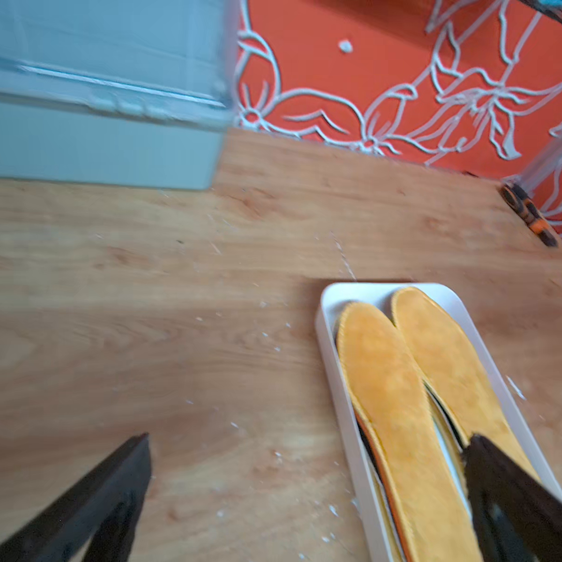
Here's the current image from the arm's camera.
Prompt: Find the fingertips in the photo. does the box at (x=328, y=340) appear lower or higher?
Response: higher

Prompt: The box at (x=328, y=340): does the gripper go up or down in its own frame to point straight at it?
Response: down

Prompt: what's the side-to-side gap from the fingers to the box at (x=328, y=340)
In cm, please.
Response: 2.3 cm to the right

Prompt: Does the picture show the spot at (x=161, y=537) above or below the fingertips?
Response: below

